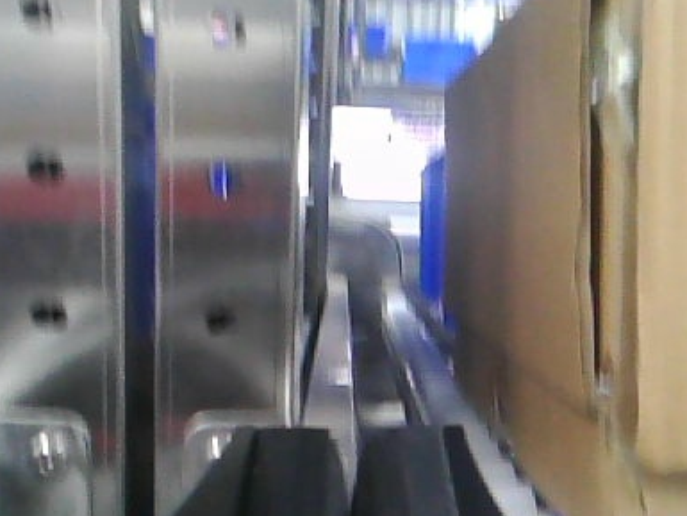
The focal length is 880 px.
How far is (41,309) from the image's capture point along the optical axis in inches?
11.25

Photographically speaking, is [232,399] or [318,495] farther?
[232,399]

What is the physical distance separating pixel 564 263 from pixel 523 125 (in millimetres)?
72

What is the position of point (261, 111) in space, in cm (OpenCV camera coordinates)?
(-2.6, -4.6, 27.9)

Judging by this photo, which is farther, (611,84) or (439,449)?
(611,84)

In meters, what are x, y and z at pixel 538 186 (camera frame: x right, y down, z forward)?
(0.077, -0.028, 0.351)

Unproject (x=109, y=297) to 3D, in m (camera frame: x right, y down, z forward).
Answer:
(-0.075, 0.013, 0.285)

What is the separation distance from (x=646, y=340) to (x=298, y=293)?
0.359 feet

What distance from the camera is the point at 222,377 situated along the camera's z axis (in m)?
0.296

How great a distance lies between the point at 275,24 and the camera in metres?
0.275

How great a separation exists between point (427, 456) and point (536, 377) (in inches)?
10.99

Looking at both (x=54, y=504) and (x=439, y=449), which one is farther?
(x=54, y=504)

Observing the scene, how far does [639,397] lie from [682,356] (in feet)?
0.059

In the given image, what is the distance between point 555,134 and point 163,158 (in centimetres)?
14.1

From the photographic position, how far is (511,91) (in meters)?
0.382

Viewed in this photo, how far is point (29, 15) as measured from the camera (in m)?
0.265

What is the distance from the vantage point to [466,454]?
0.100 metres

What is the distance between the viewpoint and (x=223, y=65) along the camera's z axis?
27.6 centimetres

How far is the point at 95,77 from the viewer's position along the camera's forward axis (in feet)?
0.880

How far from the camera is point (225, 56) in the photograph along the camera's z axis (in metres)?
0.276

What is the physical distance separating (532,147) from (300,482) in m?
0.279
